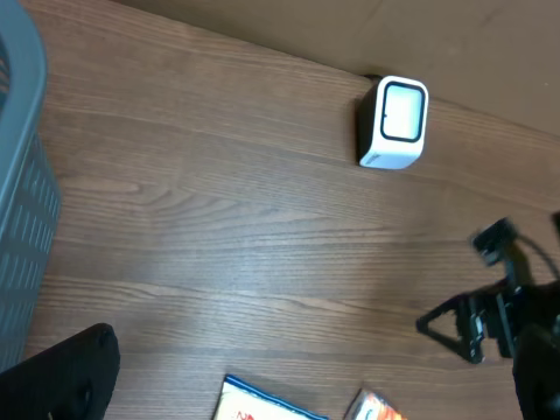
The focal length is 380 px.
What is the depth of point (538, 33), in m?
0.533
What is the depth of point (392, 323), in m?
0.573
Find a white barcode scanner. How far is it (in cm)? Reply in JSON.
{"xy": [392, 111], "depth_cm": 55.4}
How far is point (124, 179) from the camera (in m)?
0.473
